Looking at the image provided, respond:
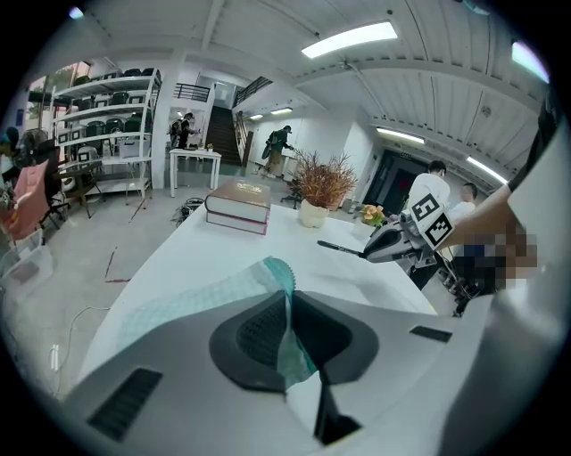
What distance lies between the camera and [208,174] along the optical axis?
243.9 cm

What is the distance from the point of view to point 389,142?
3.137m

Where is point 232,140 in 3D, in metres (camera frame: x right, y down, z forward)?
(-2.069, -3.378, 4.448)

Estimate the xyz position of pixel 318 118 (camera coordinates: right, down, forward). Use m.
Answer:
(0.877, -3.008, 3.062)

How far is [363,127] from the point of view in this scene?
2697mm

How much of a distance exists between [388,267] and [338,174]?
0.357 metres

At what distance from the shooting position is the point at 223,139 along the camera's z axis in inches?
164.10

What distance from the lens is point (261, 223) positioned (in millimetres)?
342

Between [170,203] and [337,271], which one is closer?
[337,271]

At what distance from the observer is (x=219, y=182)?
8.739 feet

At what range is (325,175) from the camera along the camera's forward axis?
1.232 ft

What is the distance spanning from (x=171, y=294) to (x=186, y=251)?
95 mm

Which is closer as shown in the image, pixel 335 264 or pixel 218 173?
pixel 335 264

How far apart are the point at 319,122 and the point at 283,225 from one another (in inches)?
156.90

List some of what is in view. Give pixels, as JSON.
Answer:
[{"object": "teal-and-green pencil pouch", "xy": [267, 276]}]

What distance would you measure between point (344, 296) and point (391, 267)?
29.2 cm

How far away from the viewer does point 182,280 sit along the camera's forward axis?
17.3 cm

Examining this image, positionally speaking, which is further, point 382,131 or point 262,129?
point 262,129
